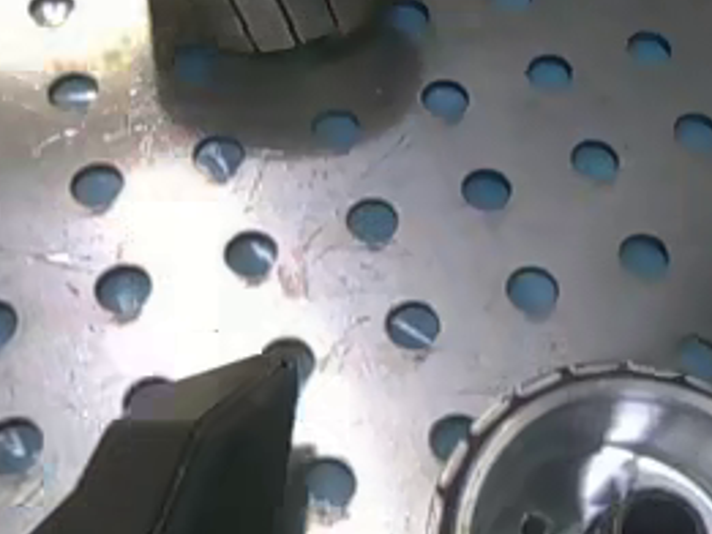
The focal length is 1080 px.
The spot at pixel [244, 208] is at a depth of 5.2 in.
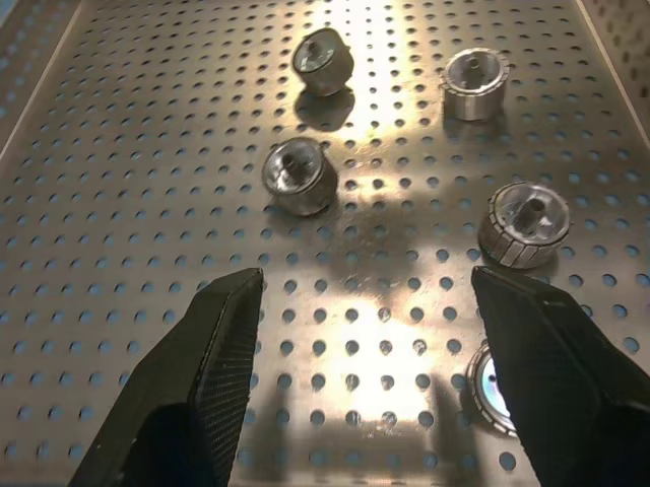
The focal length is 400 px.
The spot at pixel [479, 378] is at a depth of 6.2 in.
